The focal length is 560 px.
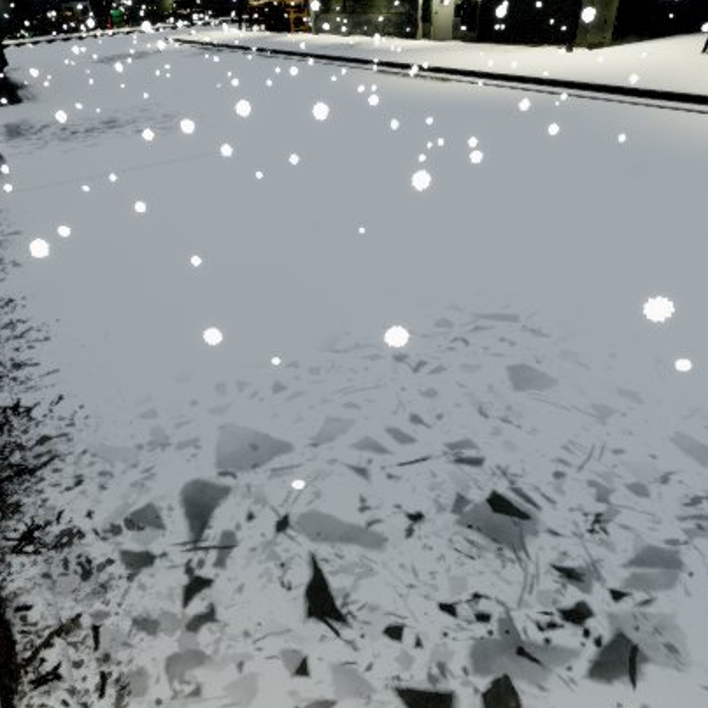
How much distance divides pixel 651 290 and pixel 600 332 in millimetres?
1211

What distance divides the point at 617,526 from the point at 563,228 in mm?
5461

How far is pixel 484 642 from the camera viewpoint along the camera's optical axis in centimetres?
290

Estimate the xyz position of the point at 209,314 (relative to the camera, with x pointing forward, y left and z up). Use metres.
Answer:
(6.34, 1.65, 0.42)

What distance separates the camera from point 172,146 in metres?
13.9

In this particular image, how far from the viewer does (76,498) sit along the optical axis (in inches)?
152

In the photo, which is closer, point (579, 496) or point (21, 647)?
point (21, 647)

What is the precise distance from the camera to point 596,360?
5293mm

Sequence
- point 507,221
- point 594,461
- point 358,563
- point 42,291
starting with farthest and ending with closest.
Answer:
point 507,221
point 42,291
point 594,461
point 358,563

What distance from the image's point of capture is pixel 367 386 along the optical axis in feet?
16.5

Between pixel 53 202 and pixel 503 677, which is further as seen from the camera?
pixel 53 202

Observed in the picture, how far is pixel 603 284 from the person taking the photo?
663 centimetres

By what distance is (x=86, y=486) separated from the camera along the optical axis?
398 centimetres

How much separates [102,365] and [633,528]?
188 inches

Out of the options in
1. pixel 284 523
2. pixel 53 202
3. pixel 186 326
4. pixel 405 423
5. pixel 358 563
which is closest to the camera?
pixel 358 563

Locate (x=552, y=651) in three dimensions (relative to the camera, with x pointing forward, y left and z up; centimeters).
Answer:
(287, -105, -158)

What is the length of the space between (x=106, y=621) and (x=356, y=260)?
5470 millimetres

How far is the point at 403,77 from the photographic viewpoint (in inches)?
828

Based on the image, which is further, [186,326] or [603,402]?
[186,326]

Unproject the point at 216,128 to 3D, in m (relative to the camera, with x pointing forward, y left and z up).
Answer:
(15.40, 3.66, 5.78)

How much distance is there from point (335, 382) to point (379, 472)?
1.21 meters

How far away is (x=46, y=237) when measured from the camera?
28.9 feet

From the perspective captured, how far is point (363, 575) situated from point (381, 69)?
74.8ft
